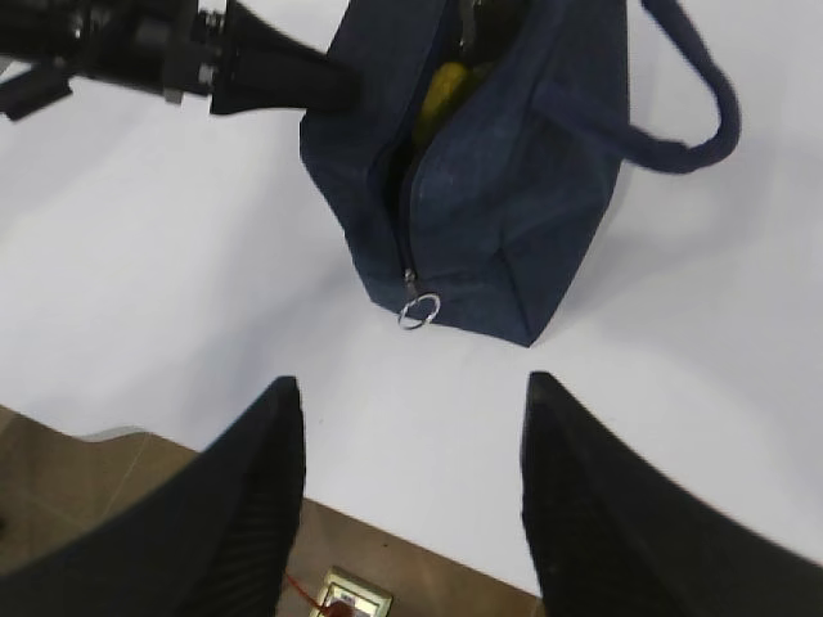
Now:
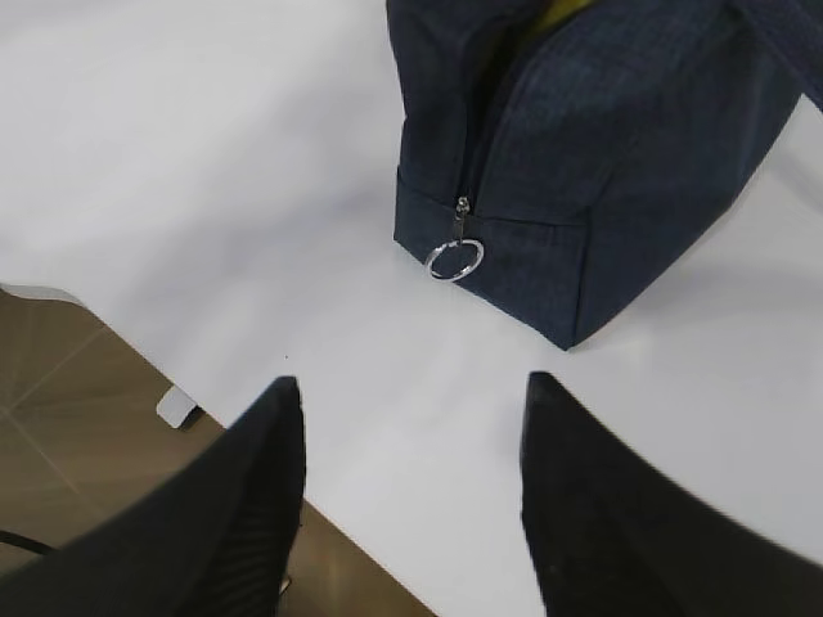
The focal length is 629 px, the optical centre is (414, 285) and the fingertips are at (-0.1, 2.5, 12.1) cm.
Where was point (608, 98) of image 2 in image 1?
[474, 189]
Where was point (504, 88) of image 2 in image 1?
[404, 198]
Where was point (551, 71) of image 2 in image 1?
[429, 183]
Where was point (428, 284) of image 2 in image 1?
[409, 333]
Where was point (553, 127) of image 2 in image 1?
[446, 216]
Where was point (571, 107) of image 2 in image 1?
[452, 201]
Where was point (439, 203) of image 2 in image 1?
[391, 278]
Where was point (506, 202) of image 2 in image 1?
[438, 266]
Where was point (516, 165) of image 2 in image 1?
[432, 243]
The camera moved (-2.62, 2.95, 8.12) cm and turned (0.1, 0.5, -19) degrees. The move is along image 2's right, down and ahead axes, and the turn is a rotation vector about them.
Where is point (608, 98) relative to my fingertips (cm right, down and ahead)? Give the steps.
In image 1: (474, 189)
Lens distortion: small
Corrected for the turn = (474, 189) rotated by (-0.1, -0.5, 19) degrees = (496, 214)
Shift in y = 214 - 98 = 116 px
Pixels from centre = 214 - 285 = -71 px
Depth = (focal length * move down - pixels from centre * move ahead) / shift = (629 * 2.95 - (-71) * 8.12) / 116 = (1855.55 - (-576.52)) / 116 = 2432.07 / 116 = 21.0 cm
Right of the camera = (x - centre x) * depth / focal length = (608 - 414) * 21.0 / 629 = 6.5 cm
Down from the camera = (y - centre y) * depth / focal length = (98 - 285) * 21.0 / 629 = -6.2 cm
From the fingertips = (right, down, depth) - fingertips = (6.5, -6.2, 21.0) - (-0.1, 2.5, 12.1) = (6.6, -8.7, 8.9) cm
If I closed now, would that point be between the fingertips? no
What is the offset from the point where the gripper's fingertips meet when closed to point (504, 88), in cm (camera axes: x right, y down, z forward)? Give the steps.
In image 1: (404, 198)
Lens distortion: small
Corrected for the turn = (404, 198) rotated by (-0.1, -0.5, 19) degrees = (427, 200)
Shift in y = 200 - 88 = 112 px
Pixels from centre = 200 - 285 = -85 px
Depth = (focal length * move down - pixels from centre * move ahead) / shift = (629 * 2.95 - (-85) * 8.12) / 112 = (1855.55 - (-690.2)) / 112 = 2545.75 / 112 = 22.7 cm
Right of the camera = (x - centre x) * depth / focal length = (504 - 414) * 22.7 / 629 = 3.2 cm
Down from the camera = (y - centre y) * depth / focal length = (88 - 285) * 22.7 / 629 = -7.1 cm
From the fingertips = (right, down, depth) - fingertips = (3.2, -7.1, 22.7) - (-0.1, 2.5, 12.1) = (3.3, -9.6, 10.6) cm
If I closed now, would that point be between the fingertips? no
